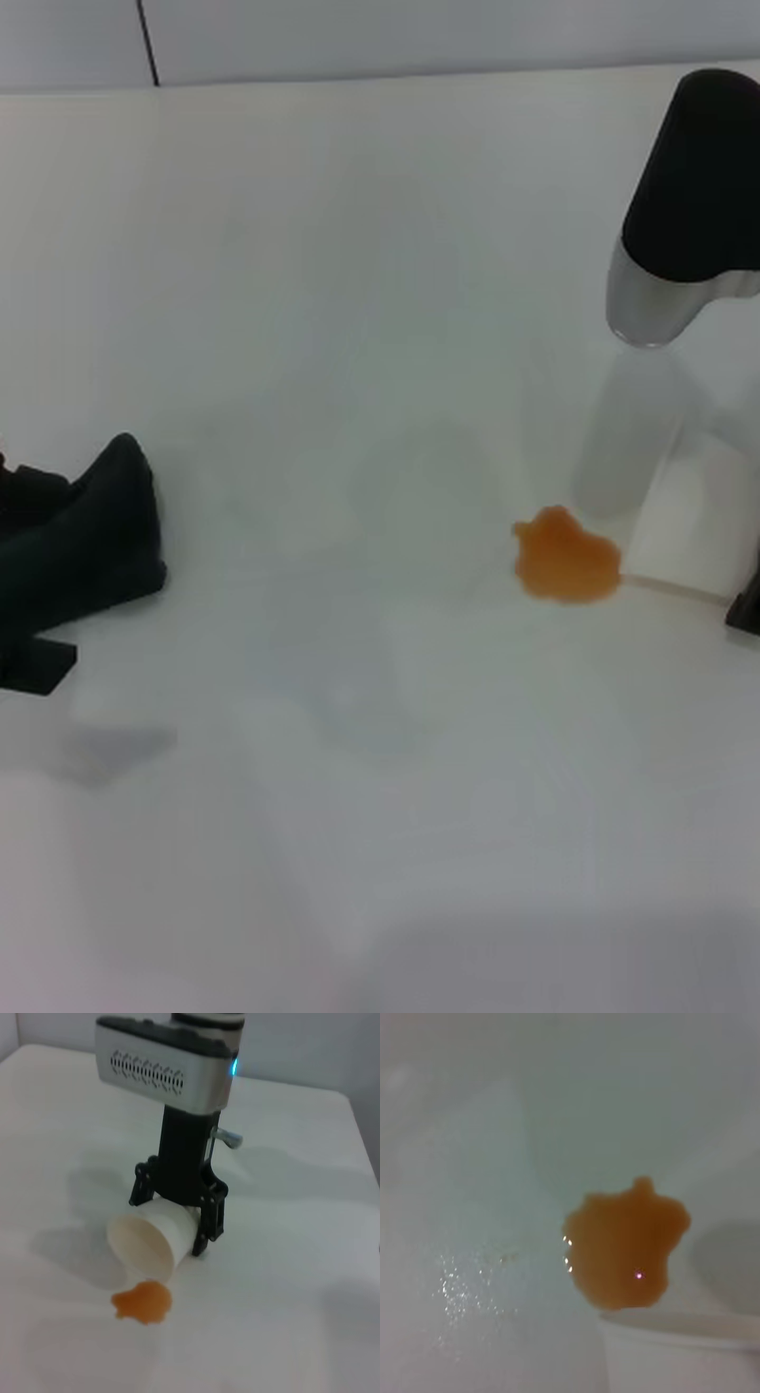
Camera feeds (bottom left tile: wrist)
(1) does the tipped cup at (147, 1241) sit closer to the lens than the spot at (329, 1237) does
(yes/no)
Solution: yes
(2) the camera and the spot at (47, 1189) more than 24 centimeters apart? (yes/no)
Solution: yes
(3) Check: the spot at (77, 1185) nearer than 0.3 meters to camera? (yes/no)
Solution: no
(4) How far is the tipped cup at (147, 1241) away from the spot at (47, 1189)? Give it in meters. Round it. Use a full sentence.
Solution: The spot at (47, 1189) lies at a distance from the tipped cup at (147, 1241) of about 0.16 meters.
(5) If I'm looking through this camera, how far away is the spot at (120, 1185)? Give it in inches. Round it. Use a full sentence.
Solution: The spot at (120, 1185) sits 22 inches from the camera.
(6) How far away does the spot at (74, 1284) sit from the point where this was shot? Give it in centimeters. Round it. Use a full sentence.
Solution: The spot at (74, 1284) is at a depth of 43 centimeters.
